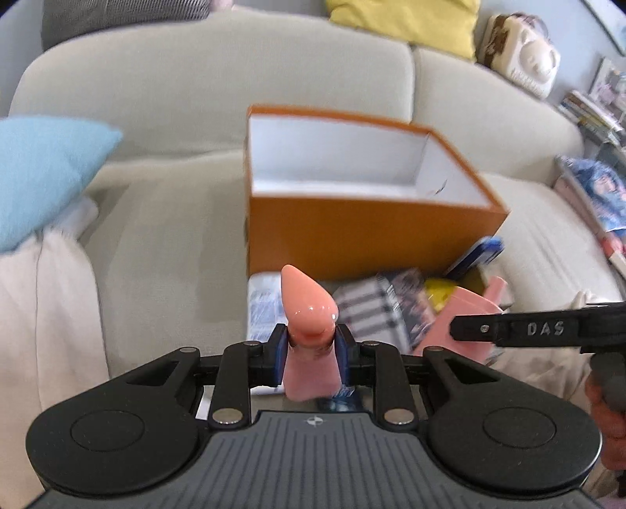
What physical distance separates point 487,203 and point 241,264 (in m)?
0.317

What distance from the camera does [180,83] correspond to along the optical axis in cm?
42.7

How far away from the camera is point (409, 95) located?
54.5 centimetres

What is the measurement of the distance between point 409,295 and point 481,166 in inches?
23.42

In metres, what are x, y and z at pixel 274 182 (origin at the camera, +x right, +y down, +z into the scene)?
(-0.061, -0.122, 0.436)

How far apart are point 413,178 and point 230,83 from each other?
1.255 ft

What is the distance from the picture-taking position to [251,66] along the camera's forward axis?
0.449m

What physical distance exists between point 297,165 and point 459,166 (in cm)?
24.4

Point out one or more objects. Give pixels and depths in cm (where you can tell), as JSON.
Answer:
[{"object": "blue cushion", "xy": [43, 172]}, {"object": "open orange box", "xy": [364, 231], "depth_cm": 28.7}, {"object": "pointed glossy cap", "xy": [309, 309], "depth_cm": 12.5}]

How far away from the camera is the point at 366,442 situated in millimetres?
53

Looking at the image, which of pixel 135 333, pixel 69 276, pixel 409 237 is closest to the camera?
pixel 69 276

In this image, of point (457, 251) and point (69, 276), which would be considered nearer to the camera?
point (69, 276)

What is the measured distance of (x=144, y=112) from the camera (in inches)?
16.99

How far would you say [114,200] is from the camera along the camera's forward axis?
1.201 ft

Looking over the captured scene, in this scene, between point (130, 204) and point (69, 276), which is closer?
point (69, 276)

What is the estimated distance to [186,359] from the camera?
8.6cm

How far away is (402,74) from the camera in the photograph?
1.703 ft

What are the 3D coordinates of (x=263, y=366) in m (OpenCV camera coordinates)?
(-0.017, 0.035, 0.093)
